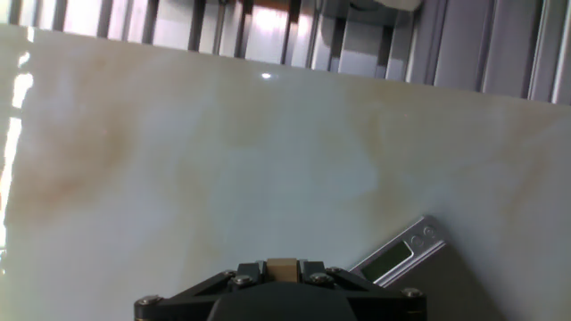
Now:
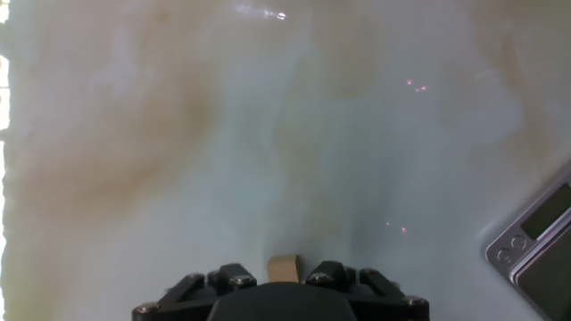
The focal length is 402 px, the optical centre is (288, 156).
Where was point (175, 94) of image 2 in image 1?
[100, 126]
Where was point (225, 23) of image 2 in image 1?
[147, 74]
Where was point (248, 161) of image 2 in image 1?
[152, 188]
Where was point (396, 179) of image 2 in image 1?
[270, 218]
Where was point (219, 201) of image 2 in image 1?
[125, 217]
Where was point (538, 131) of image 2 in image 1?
[389, 193]
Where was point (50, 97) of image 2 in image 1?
[2, 117]
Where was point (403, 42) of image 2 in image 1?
[289, 107]
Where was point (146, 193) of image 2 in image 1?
[67, 204]
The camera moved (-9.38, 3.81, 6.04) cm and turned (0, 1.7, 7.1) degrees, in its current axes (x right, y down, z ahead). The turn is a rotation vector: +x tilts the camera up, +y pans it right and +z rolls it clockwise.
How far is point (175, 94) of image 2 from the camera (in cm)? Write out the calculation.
Same point in image 1: (100, 126)
Lens distortion: small
With the camera's turn undone = (100, 126) rotated by (0, -1.7, -7.1) degrees = (83, 150)
Parallax in x = 83 - 175 = -92 px
Pixels from centre = 83 - 288 = -205 px
Depth = (focal length * move right - pixels from centre * move ahead) / parallax = (402 * (-9.38) - (-205) * 6.04) / (-92) = (-3770.76 - (-1238.2)) / (-92) = -2532.56 / (-92) = 27.5 cm
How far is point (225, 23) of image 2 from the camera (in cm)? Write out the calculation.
Same point in image 1: (147, 74)
Lens distortion: small
With the camera's turn undone = (147, 74) rotated by (0, -1.7, -7.1) degrees = (124, 92)
Parallax in x = 124 - 225 = -101 px
Pixels from centre = 124 - 288 = -164 px
Depth = (focal length * move right - pixels from centre * move ahead) / parallax = (402 * (-9.38) - (-164) * 6.04) / (-101) = (-3770.76 - (-990.56)) / (-101) = -2780.2 / (-101) = 27.5 cm
